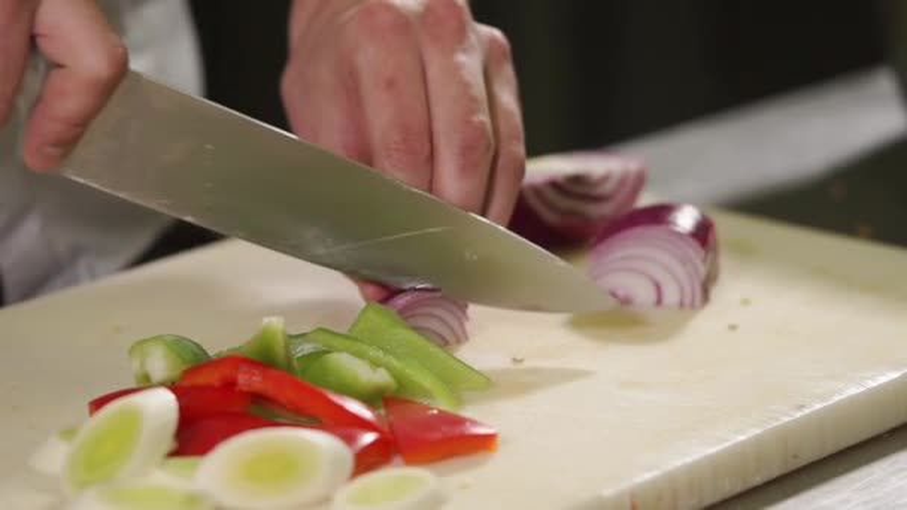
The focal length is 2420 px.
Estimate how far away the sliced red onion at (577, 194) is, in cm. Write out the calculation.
Opposite edges: (517, 199), (637, 199)
True span ≈ 5.0 cm
Span in pixels = 637 - 517 = 120 px
Distance = focal length · true span / span in pixels = 2420 · 5.0 / 120 = 100.8 cm
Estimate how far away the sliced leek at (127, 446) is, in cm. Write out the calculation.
Opposite edges: (63, 460), (178, 419)
True span ≈ 3.9 cm
Span in pixels = √((178 - 63)² + (460 - 419)²) = 122 px
Distance = focal length · true span / span in pixels = 2420 · 3.9 / 122 = 77.4 cm
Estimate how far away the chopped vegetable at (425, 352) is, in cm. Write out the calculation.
Opposite edges: (357, 315), (489, 382)
True span ≈ 5.2 cm
Span in pixels = √((489 - 357)² + (382 - 315)²) = 148 px
Distance = focal length · true span / span in pixels = 2420 · 5.2 / 148 = 85.0 cm
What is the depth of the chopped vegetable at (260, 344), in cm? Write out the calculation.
Opposite edges: (225, 353), (291, 353)
True span ≈ 2.2 cm
Span in pixels = 291 - 225 = 66 px
Distance = focal length · true span / span in pixels = 2420 · 2.2 / 66 = 80.7 cm
